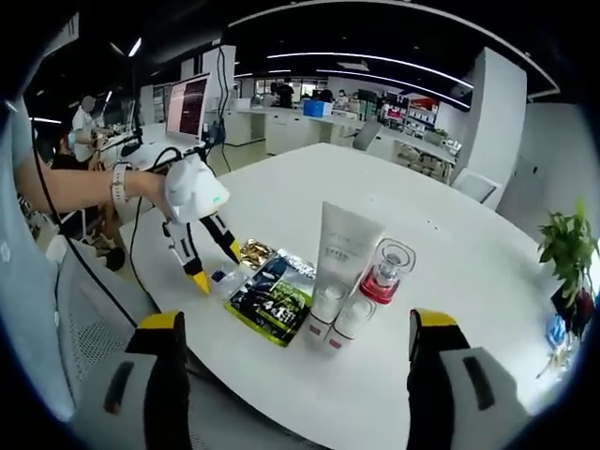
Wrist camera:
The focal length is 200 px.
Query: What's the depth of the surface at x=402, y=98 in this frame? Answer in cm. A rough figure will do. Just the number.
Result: 358
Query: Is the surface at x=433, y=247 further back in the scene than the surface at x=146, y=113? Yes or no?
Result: No
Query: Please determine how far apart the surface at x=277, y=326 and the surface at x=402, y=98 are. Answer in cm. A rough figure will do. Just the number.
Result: 529
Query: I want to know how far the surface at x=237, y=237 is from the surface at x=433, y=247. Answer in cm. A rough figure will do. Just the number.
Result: 48
